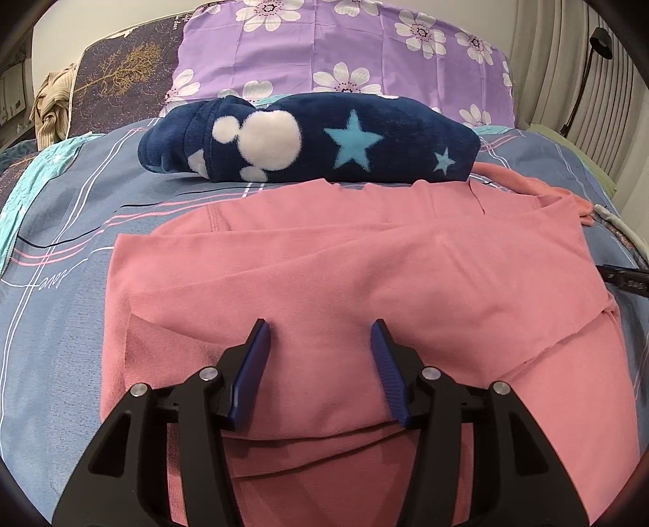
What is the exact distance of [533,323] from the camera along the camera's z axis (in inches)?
4.57

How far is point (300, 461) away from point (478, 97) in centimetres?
123.9

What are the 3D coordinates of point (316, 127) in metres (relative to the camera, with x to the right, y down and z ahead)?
(-0.005, -0.123, 0.202)

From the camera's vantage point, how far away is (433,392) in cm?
6.5

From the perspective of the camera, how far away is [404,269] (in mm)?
139

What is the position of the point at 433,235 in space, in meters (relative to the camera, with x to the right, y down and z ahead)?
(0.076, -0.019, 0.158)

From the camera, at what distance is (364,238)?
153mm

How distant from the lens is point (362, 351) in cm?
10.7

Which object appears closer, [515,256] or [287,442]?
[287,442]

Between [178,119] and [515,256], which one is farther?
[178,119]

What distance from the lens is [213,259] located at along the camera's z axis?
0.459 ft

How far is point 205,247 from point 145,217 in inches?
3.89

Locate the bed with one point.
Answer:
(61,227)

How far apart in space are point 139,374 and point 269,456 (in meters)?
0.064

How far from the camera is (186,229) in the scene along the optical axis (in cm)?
15.7

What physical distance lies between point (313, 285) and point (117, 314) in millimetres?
112

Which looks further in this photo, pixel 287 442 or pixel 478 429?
pixel 287 442

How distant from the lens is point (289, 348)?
0.107m
